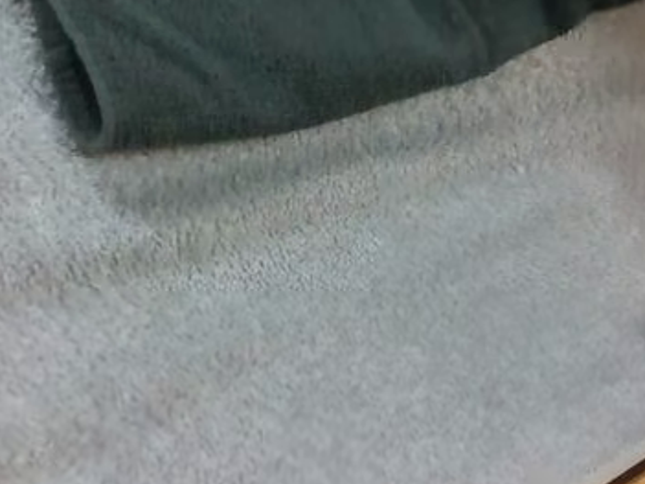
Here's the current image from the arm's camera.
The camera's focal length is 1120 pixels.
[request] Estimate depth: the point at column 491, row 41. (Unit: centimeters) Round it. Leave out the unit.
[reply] 44
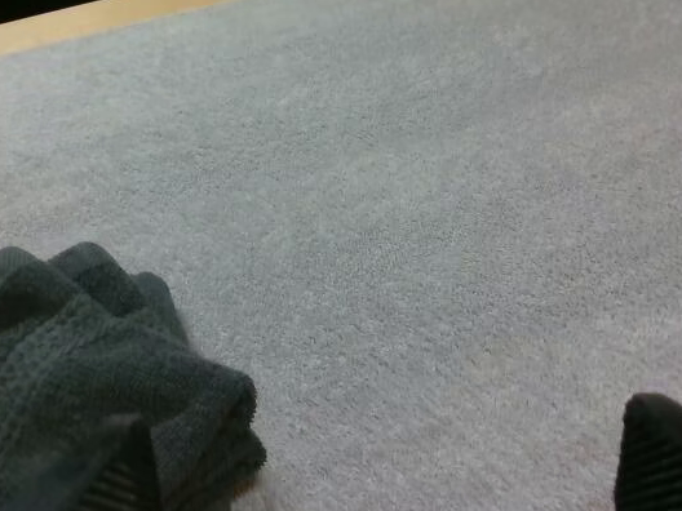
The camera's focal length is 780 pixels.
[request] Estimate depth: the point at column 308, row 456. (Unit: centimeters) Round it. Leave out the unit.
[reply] 36
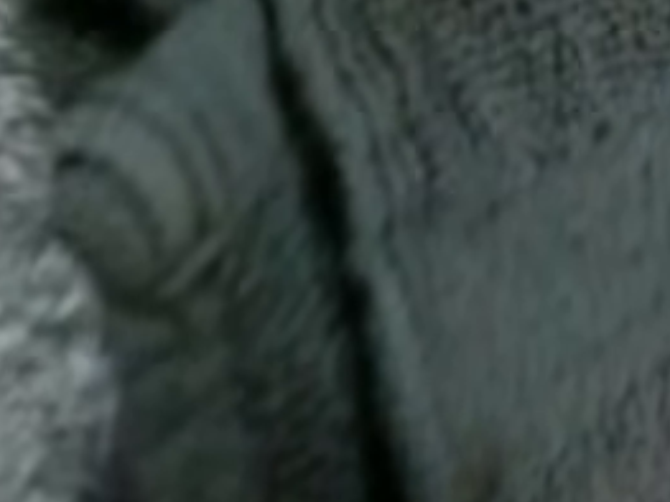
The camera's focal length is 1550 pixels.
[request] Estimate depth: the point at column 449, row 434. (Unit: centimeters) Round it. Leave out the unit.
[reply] 11
